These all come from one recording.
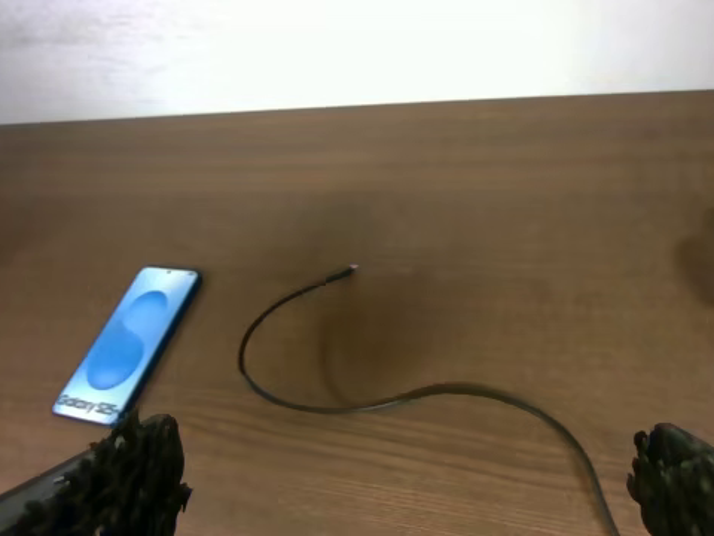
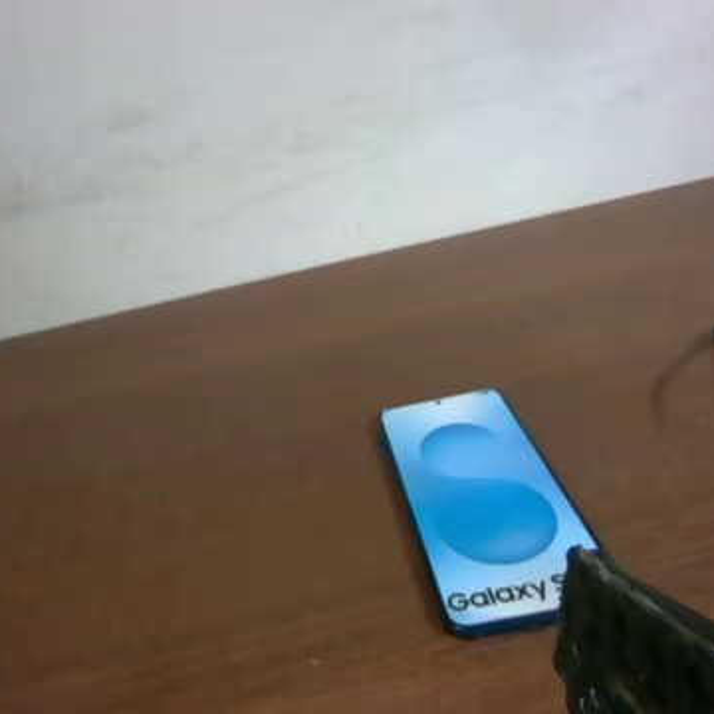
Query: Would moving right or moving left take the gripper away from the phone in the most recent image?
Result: Left
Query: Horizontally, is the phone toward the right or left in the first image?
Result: Left
